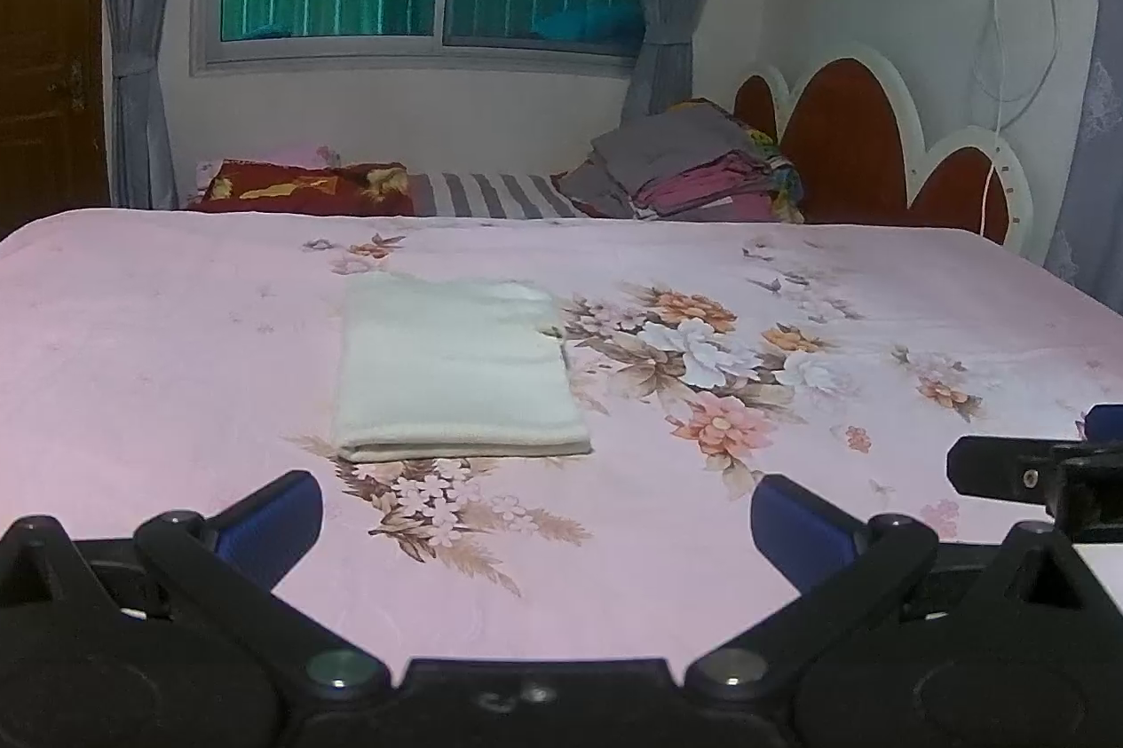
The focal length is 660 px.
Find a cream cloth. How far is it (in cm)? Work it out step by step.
Pixel: (458, 368)
Endpoints: (339, 366), (565, 361)
Apparent size = √((565 − 339)² + (366 − 361)²) = 226 px
Real size ≈ 17.8 cm
Depth = focal length × real size / apparent size = 660 × 17.8 / 226 = 52.0 cm
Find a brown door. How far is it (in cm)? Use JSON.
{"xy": [23, 31], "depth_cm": 158.6}
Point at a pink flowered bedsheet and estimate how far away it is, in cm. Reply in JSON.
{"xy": [112, 359], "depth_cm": 48.4}
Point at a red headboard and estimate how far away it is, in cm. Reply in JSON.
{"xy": [849, 146], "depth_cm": 167.9}
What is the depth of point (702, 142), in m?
1.847
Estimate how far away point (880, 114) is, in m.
1.538
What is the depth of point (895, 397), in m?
0.560
